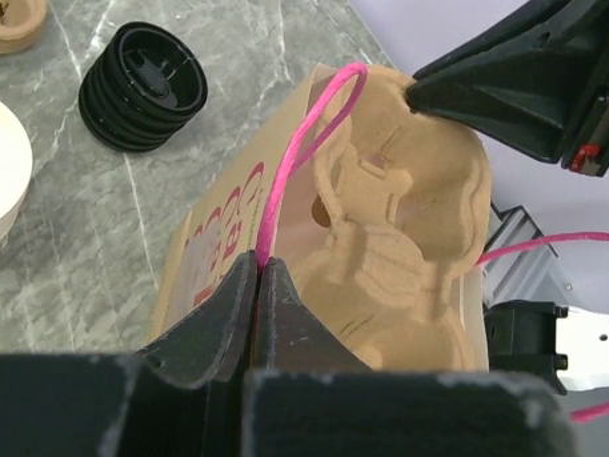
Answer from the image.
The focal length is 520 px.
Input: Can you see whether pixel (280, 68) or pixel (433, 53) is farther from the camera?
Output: Pixel (433, 53).
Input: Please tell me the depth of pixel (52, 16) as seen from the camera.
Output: 47.2 centimeters.
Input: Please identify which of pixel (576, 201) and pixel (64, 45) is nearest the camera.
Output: Pixel (64, 45).
